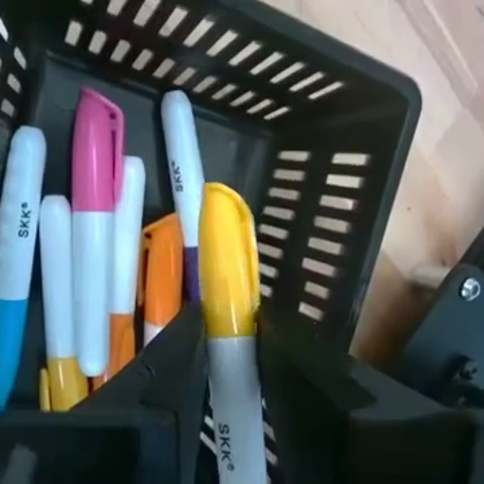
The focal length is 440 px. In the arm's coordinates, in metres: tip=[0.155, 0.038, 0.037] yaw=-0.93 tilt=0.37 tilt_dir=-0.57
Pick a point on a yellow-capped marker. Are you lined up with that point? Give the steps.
Yellow-capped marker: pixel (227, 235)
Where the gripper would land: (181, 273)
Gap right in the picture: about -0.002 m
Gap up in the picture: about 0.022 m
Picture right, in the arm's axes = (cos(yaw), sin(yaw)) = (cos(-0.93), sin(-0.93)) = (0.598, -0.802)
Picture up, in the arm's axes = (-sin(yaw), cos(yaw)) = (0.802, 0.598)
Move = gap right * picture right + gap up * picture up = -0.002 * (0.598, -0.802) + 0.022 * (0.802, 0.598) = (0.016, 0.015) m
Target = tip + move = (0.155, 0.038) + (0.016, 0.015) = (0.171, 0.053) m
Distance to move = sqrt(0.016^2 + 0.015^2) = 0.022 m
Lined up (within 0.02 m)? 0.022 >= 0.02, so no
